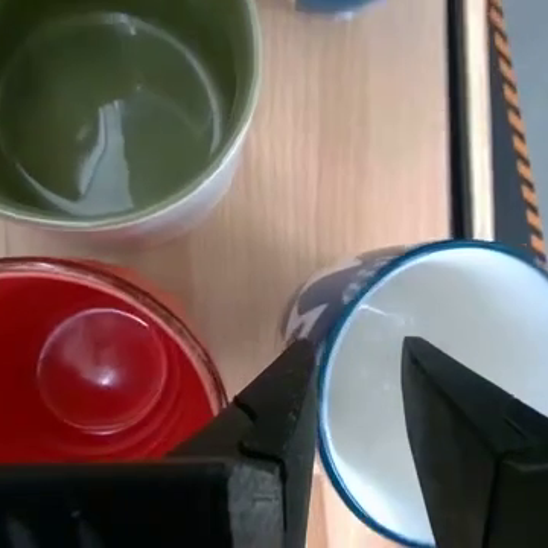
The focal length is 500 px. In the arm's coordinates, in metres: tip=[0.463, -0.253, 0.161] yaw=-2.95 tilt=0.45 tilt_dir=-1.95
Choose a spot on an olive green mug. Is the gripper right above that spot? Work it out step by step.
Olive green mug: pixel (66, 105)
Spot straight below the gripper: (265, 317)
Error right in the picture ≈ -0.089 m
Error up in the picture ≈ 0.093 m
Picture right, in the arm's axes = (cos(yaw), sin(yaw)) = (cos(-2.95), sin(-2.95)) = (-0.982, -0.190)
Picture up, in the arm's axes = (-sin(yaw), cos(yaw)) = (0.190, -0.982)
Move = error right × picture right + error up × picture up = -0.089 × (-0.982, -0.190) + 0.093 × (0.190, -0.982) = (0.105, -0.074) m
Target = tip + move = (0.463, -0.253) + (0.105, -0.074) = (0.568, -0.327) m
Distance to move = √(0.105² + (-0.074)²) = 0.128 m
Lined up (within 0.02 m)? 0.128 ≥ 0.02, so no
